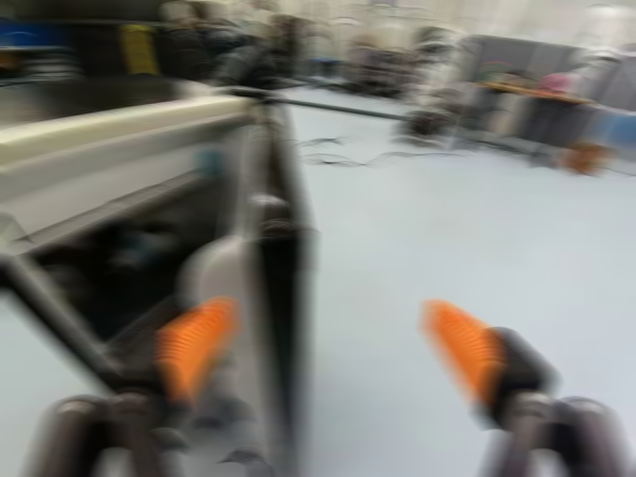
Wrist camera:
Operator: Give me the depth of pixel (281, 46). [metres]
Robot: About 7.3 metres
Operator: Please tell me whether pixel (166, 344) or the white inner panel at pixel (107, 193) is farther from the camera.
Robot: The white inner panel at pixel (107, 193)
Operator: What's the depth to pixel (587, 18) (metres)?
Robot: About 4.8 metres
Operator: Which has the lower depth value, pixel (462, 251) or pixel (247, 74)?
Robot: Pixel (462, 251)
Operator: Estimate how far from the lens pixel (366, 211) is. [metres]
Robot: About 1.8 metres
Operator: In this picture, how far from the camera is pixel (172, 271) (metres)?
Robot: About 0.7 metres
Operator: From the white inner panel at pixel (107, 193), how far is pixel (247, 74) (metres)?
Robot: About 5.4 metres
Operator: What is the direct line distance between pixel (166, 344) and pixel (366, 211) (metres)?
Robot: About 1.7 metres
